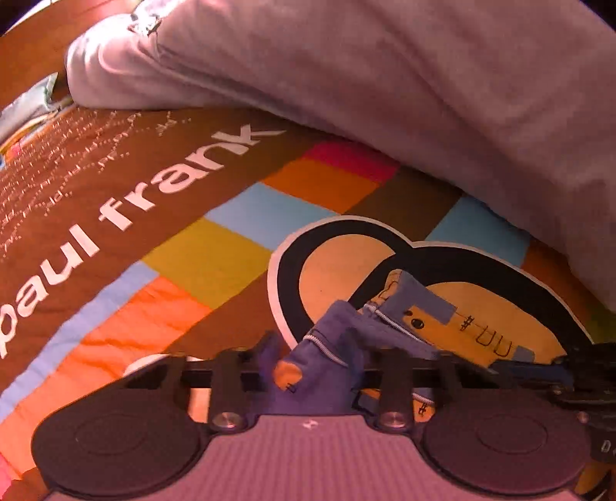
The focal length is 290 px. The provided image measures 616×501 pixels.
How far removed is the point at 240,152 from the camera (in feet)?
0.927

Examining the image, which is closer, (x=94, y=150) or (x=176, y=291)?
(x=176, y=291)

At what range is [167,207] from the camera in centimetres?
24.1

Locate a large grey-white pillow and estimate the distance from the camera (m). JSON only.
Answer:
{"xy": [384, 85], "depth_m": 0.176}

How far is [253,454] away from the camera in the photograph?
0.050m

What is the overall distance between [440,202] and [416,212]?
2.9 centimetres

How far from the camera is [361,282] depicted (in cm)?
19.2

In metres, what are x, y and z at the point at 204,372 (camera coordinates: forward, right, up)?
(0.085, -0.034, -0.035)

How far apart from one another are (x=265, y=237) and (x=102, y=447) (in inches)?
7.28

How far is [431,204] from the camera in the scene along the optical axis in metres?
0.234

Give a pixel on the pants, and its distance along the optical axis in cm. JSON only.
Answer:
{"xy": [389, 320], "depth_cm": 16.9}

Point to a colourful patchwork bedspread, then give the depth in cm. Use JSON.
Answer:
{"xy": [215, 251], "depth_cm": 21.0}

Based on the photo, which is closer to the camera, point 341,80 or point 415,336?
point 415,336

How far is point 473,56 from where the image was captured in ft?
0.366

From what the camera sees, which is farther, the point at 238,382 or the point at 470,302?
the point at 470,302

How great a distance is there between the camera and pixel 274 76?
9.36 inches

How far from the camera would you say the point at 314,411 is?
0.136 meters

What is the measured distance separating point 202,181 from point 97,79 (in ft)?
1.783

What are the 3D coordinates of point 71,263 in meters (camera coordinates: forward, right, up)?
(0.209, -0.232, 0.003)

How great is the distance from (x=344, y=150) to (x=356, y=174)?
0.133 ft
